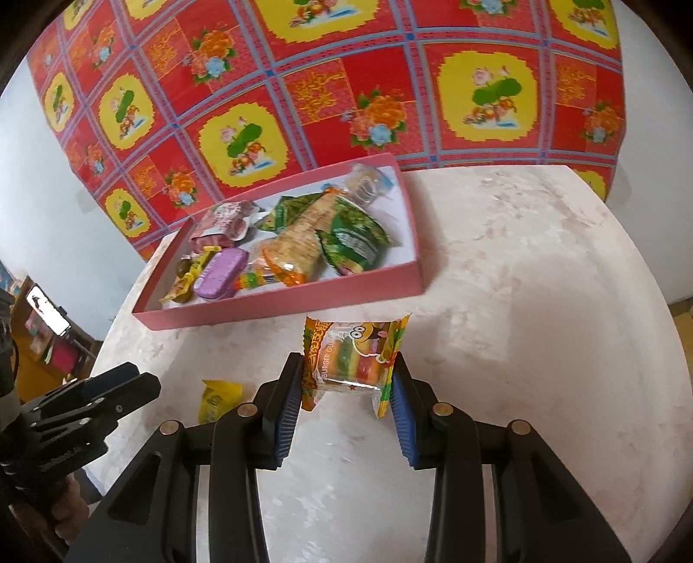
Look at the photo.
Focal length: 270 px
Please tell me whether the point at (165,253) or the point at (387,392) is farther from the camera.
point at (165,253)
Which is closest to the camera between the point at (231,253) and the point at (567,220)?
point at (567,220)
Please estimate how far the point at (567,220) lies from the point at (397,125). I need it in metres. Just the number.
0.196
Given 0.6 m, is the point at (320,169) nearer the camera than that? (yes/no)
Yes.
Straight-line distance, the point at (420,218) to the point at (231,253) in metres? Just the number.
0.178
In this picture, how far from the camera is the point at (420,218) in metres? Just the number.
0.221
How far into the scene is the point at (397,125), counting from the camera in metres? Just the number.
0.245
